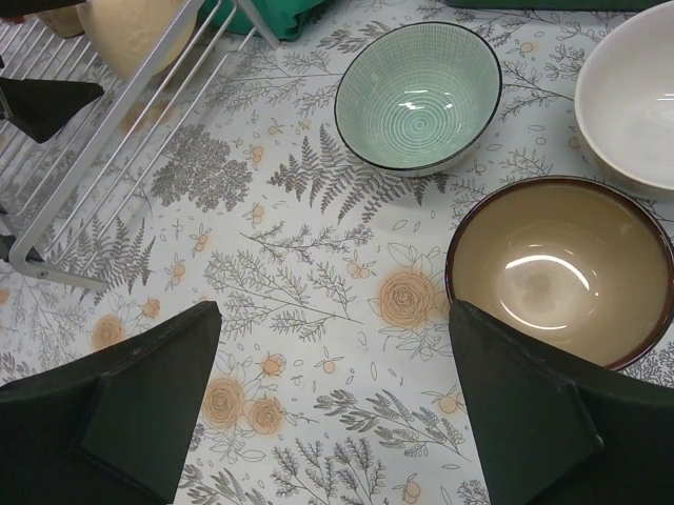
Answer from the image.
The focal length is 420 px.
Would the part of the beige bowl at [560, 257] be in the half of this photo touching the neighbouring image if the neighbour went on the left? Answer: no
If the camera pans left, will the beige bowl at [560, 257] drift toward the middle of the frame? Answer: no
